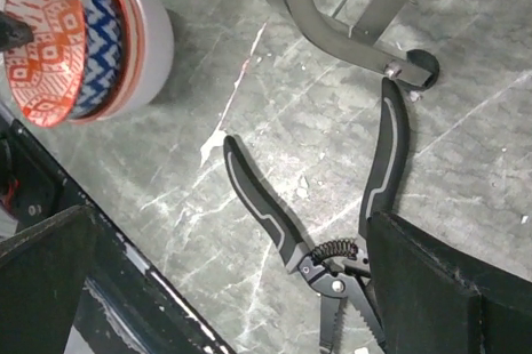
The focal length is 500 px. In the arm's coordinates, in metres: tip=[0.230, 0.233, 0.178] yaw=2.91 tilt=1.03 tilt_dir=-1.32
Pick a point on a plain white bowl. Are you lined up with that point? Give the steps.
Plain white bowl: pixel (147, 45)
Spot straight below the gripper: (422, 187)
Offset right in the picture ≈ -0.163 m
Offset up in the picture ≈ 0.092 m
Picture right, in the arm's axes = (cos(yaw), sin(yaw)) = (cos(2.91), sin(2.91)) = (-0.973, 0.230)
Picture up, in the arm's axes = (-sin(yaw), cos(yaw)) = (-0.230, -0.973)
Move = offset right * picture right + offset up * picture up = -0.163 * (-0.973, 0.230) + 0.092 * (-0.230, -0.973) = (0.137, -0.127) m
New position = tip + move = (0.230, 0.233) + (0.137, -0.127) = (0.367, 0.106) m
Distance to move = sqrt(0.137^2 + (-0.127)^2) = 0.187 m
Lined up (within 0.02 m)? 0.187 >= 0.02, so no
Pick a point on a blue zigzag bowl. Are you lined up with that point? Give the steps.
Blue zigzag bowl: pixel (97, 27)
Spot straight below the gripper: (422, 187)
Offset right in the picture ≈ -0.169 m
Offset up in the picture ≈ 0.098 m
Picture right, in the arm's axes = (cos(yaw), sin(yaw)) = (cos(2.91), sin(2.91)) = (-0.973, 0.230)
Picture up, in the arm's axes = (-sin(yaw), cos(yaw)) = (-0.230, -0.973)
Move = offset right * picture right + offset up * picture up = -0.169 * (-0.973, 0.230) + 0.098 * (-0.230, -0.973) = (0.142, -0.134) m
New position = tip + move = (0.230, 0.233) + (0.142, -0.134) = (0.372, 0.099) m
Distance to move = sqrt(0.142^2 + (-0.134)^2) = 0.195 m
Lined up (within 0.02 m)? 0.195 >= 0.02, so no
